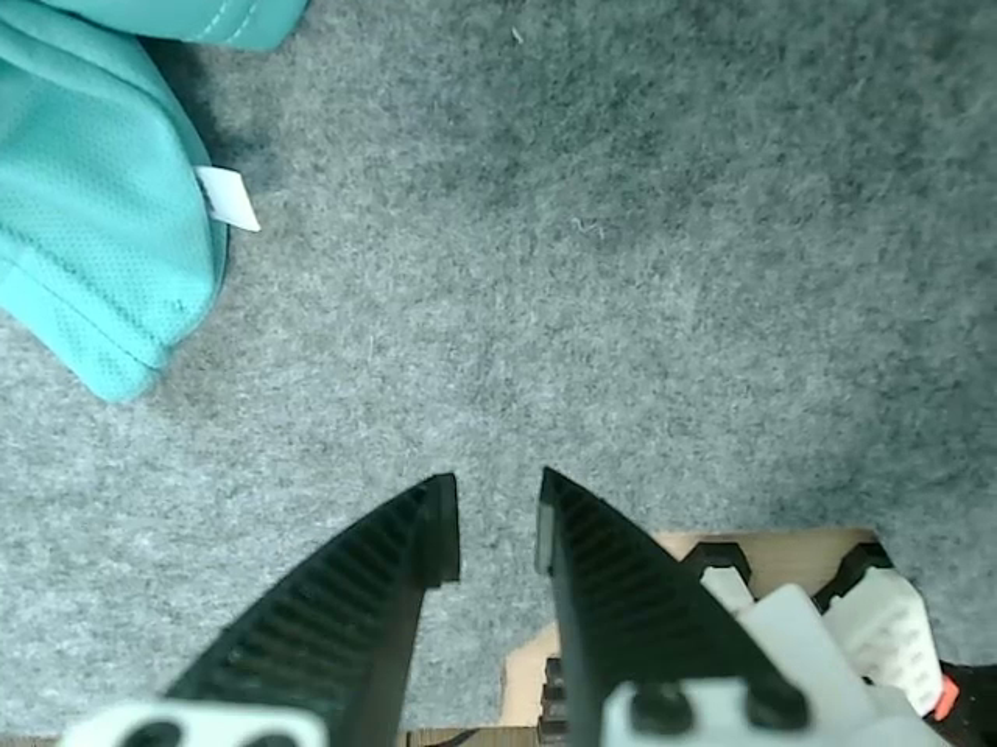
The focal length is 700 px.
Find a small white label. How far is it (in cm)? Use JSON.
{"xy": [228, 196], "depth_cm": 15.4}
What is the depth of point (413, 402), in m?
0.20
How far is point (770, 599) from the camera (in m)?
0.23
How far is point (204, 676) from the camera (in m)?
0.08
